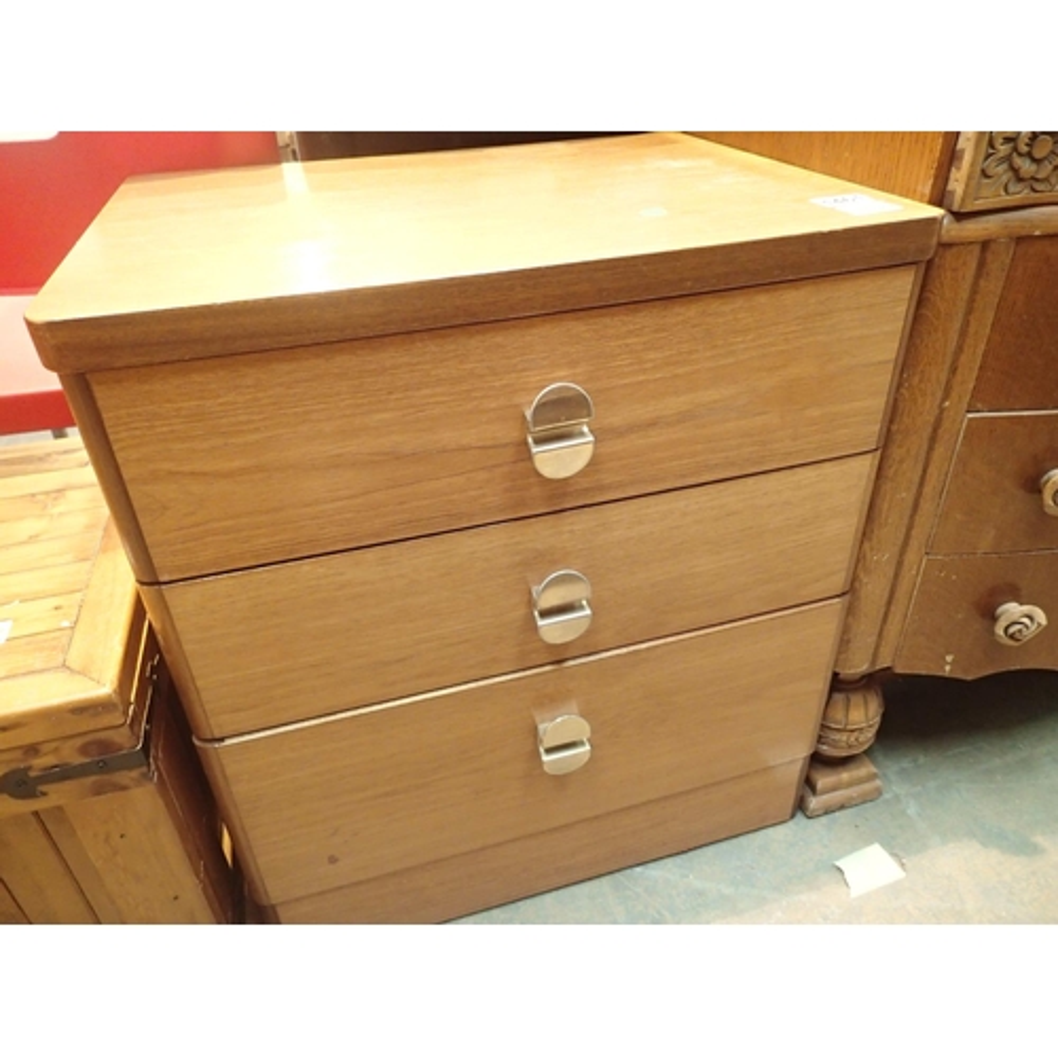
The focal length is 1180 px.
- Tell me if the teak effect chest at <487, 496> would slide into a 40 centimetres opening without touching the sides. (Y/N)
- N.
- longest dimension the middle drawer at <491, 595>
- 49.1 centimetres.
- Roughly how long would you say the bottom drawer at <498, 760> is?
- 47.3 centimetres.
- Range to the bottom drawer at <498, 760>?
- 90.7 centimetres.
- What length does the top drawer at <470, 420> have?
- 49.6 centimetres.
